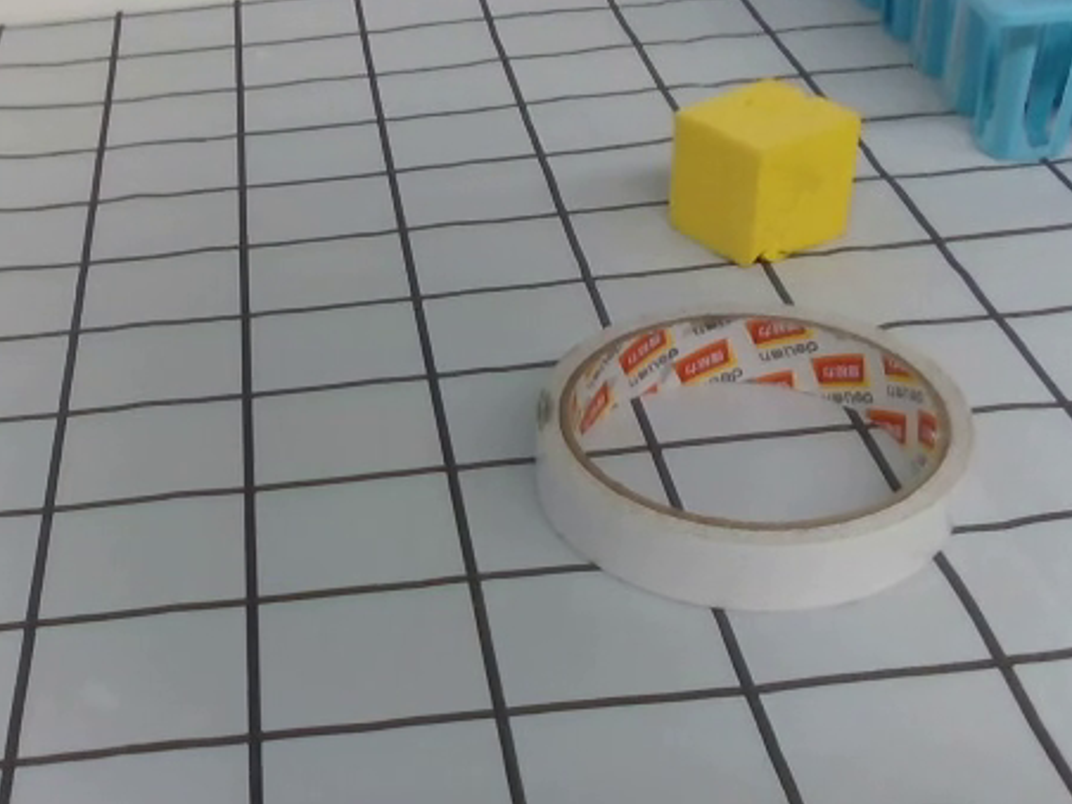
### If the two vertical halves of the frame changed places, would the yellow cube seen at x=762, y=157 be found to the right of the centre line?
no

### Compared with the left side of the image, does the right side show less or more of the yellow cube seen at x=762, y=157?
more

